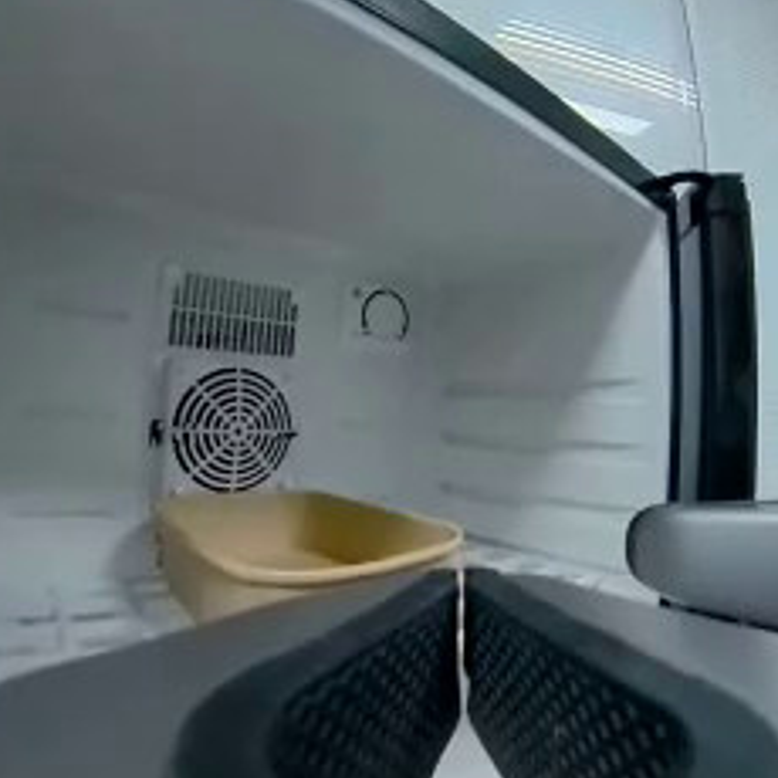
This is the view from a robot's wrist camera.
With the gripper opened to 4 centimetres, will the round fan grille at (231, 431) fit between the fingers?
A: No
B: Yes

A

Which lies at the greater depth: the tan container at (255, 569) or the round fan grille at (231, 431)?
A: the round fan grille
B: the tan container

A

